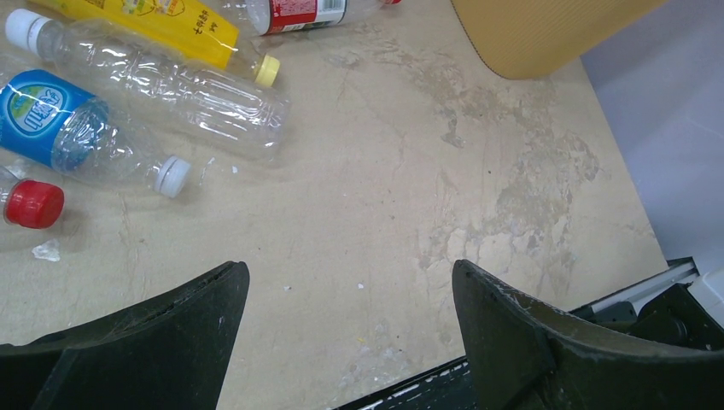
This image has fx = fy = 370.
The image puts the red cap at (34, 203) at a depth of 23.9 cm.
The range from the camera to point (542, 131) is 55.1 cm.
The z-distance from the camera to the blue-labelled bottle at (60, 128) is 24.7 cm.
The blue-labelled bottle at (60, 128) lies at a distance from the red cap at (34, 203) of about 5.3 cm.
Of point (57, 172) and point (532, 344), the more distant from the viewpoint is point (57, 172).
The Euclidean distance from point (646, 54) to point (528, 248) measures 43.6 cm.
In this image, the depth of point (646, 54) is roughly 61.5 cm.
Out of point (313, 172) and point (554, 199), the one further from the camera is point (554, 199).
